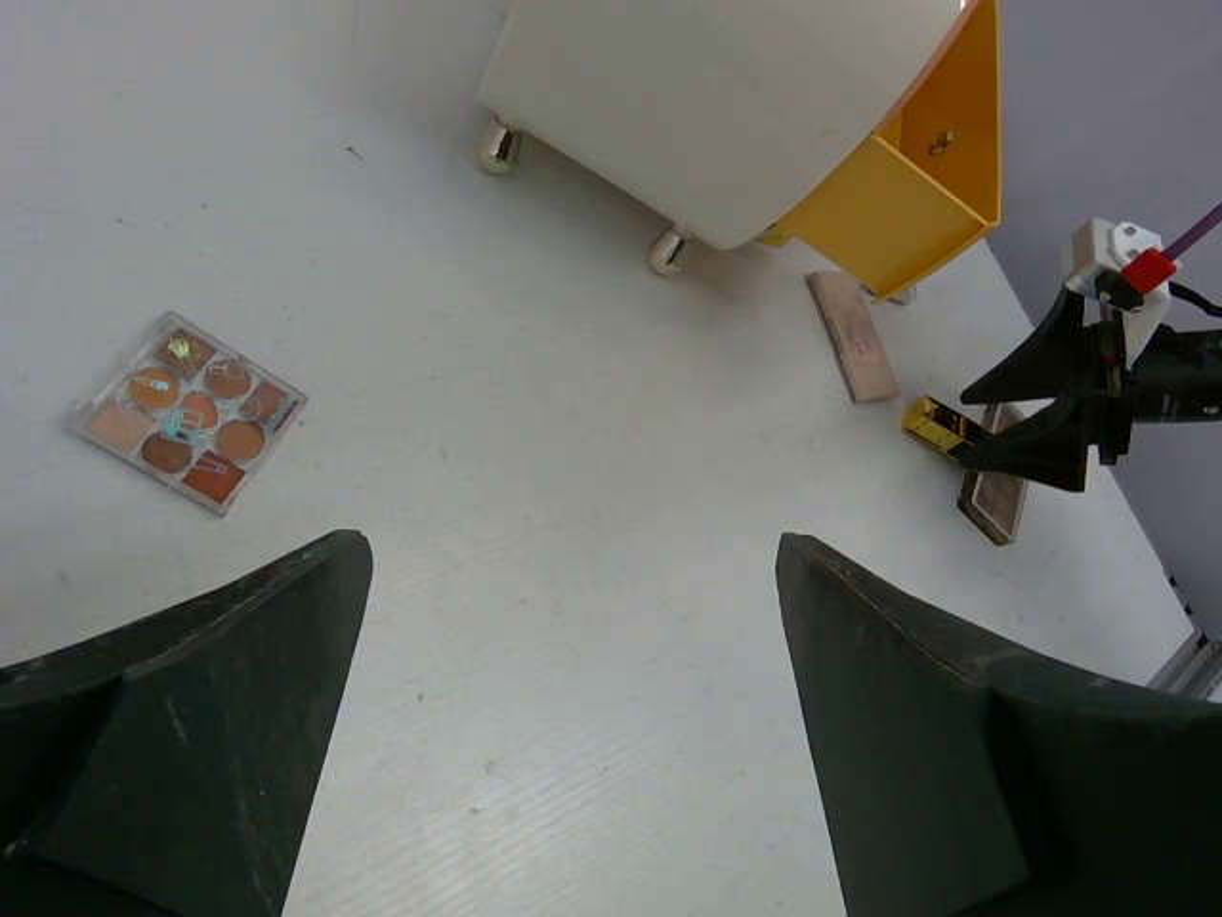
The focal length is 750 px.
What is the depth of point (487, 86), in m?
0.38
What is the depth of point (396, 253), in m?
0.40
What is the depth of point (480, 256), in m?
0.43
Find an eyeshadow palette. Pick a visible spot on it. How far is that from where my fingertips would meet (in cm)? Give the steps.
Where the fingertips would meet: pixel (569, 550), depth ≈ 14.9 cm
Eyeshadow palette: pixel (197, 415), depth ≈ 32.5 cm
Ahead = object depth - fingertip depth = 32.5 - 14.9 = 17.6 cm
Right of the fingertips ≈ -16.9 cm
Down from the fingertips ≈ -3.9 cm
Straight-line distance = sqrt(ahead^2 + right^2 + down^2) = sqrt(17.6^2 + (-16.9)^2 + (-3.9)^2) = 24.7 cm
